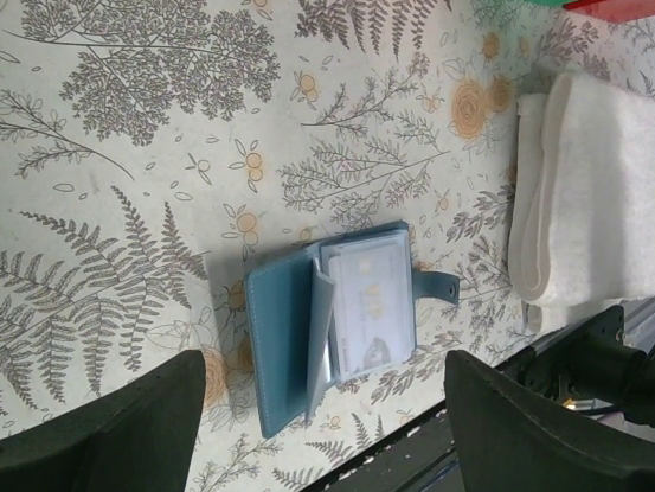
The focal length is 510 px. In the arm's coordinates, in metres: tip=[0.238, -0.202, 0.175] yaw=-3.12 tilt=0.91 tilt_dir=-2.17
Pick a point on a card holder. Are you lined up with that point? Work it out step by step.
Card holder: at (291, 291)
Spot straight below the gripper: (149, 281)
Gap right in the picture ≈ 0.074 m
Gap up in the picture ≈ -0.009 m
Picture right, in the arm's axes = (cos(yaw), sin(yaw)) = (cos(-3.12), sin(-3.12)) = (-1.000, -0.022)
Picture up, in the arm's axes = (-sin(yaw), cos(yaw)) = (0.022, -1.000)
Move = gap right · picture right + gap up · picture up = 0.074 · (-1.000, -0.022) + (-0.009) · (0.022, -1.000) = (-0.074, 0.007) m
Target = tip + move = (0.238, -0.202) + (-0.074, 0.007) = (0.164, -0.195) m
Distance to move = √((-0.074)² + 0.007²) = 0.074 m
Lined up (within 0.02 m)? 0.074 ≥ 0.02, so no
